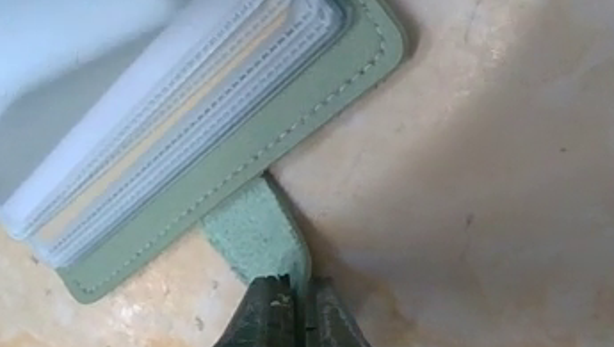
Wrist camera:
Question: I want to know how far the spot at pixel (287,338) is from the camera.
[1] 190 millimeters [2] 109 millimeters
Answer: [2]

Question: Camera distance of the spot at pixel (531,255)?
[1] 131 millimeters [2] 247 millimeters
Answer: [1]

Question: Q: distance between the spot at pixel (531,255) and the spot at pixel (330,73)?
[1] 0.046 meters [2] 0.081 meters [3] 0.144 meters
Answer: [1]

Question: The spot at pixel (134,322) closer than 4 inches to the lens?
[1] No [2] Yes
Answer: [1]

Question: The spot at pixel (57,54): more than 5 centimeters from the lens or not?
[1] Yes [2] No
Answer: [1]

